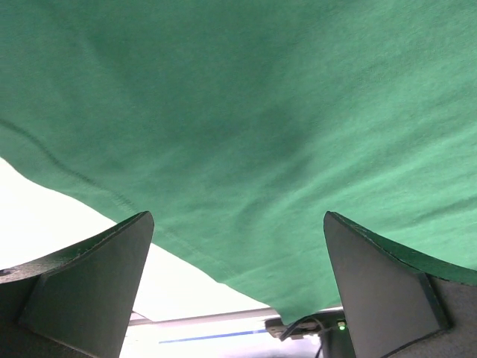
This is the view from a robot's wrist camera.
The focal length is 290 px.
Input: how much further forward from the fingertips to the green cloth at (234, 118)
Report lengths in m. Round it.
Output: 0.03
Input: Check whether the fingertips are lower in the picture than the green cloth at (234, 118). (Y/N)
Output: Y
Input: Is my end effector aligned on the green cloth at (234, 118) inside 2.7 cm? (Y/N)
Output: N
